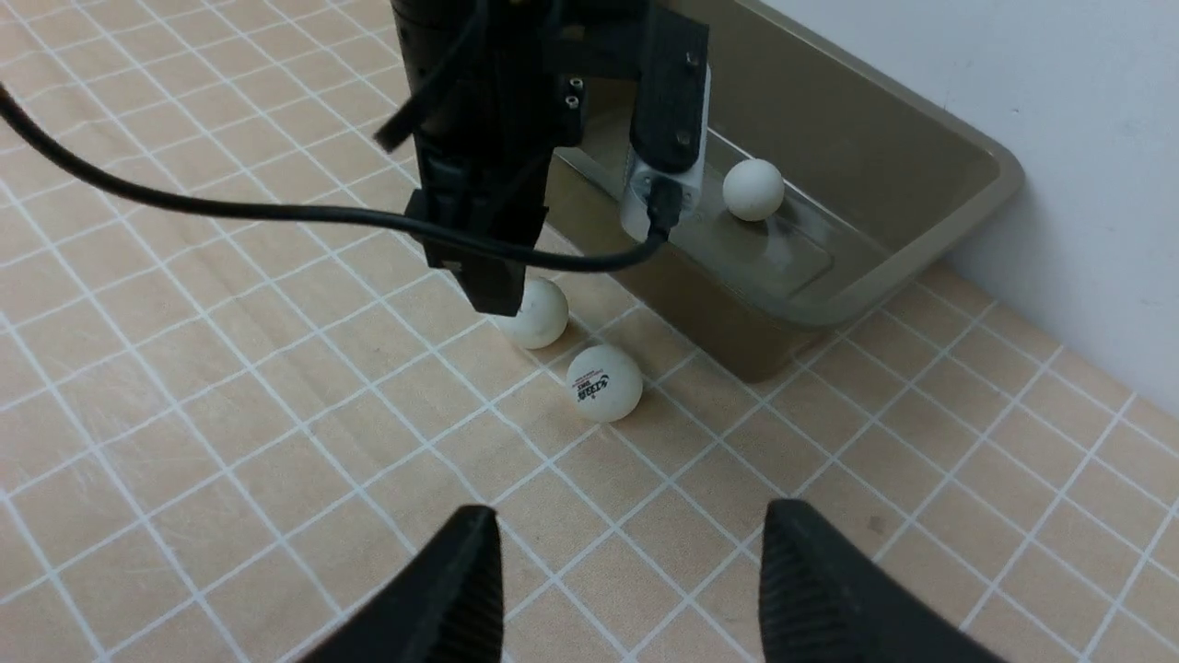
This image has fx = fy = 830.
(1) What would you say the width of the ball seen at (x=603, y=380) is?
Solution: Best guess: 0.037 metres.
